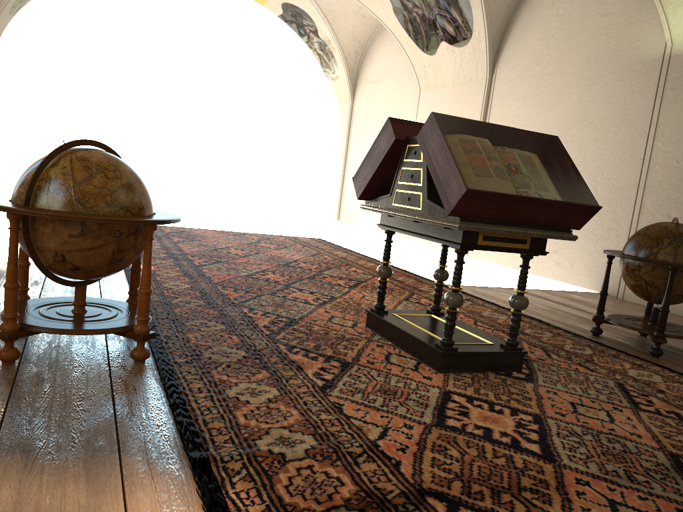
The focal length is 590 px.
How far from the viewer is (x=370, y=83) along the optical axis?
64.8ft

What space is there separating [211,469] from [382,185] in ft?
11.1

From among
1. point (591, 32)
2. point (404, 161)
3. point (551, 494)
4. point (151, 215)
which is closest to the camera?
point (551, 494)

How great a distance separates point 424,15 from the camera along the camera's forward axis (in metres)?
14.8

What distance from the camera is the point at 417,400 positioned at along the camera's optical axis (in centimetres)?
386

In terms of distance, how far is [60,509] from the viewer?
2.27 metres

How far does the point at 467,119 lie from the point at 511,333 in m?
1.74

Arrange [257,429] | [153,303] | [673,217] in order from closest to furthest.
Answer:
[257,429]
[153,303]
[673,217]

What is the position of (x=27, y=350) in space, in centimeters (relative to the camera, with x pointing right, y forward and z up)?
(-211, 396, -55)

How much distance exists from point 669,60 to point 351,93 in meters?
12.6

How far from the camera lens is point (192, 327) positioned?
4920 millimetres

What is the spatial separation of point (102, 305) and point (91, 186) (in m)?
1.13

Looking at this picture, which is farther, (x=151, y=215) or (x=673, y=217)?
(x=673, y=217)

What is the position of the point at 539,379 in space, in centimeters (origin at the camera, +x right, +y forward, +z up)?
(156, 467, -88)

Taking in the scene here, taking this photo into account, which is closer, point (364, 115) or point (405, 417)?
point (405, 417)

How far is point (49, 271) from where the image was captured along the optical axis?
387 centimetres

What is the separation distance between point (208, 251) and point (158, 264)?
176cm

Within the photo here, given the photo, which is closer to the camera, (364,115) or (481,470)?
(481,470)

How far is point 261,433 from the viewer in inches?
122

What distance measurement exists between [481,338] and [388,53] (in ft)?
50.9

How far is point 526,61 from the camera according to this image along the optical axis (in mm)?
12758

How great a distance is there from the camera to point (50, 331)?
3.72 m

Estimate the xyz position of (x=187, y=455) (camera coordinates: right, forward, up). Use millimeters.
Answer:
(-729, 2805, -888)
